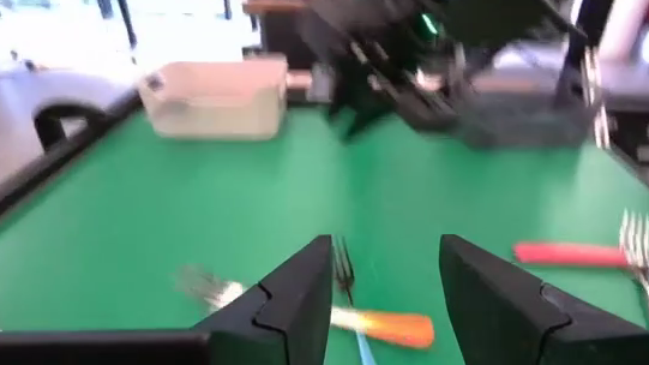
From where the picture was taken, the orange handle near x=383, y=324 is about 28.4 centimetres away.
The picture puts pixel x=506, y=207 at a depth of 41.3 centimetres.
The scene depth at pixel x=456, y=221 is 39.3 centimetres.
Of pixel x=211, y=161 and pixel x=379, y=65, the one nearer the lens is pixel x=379, y=65.
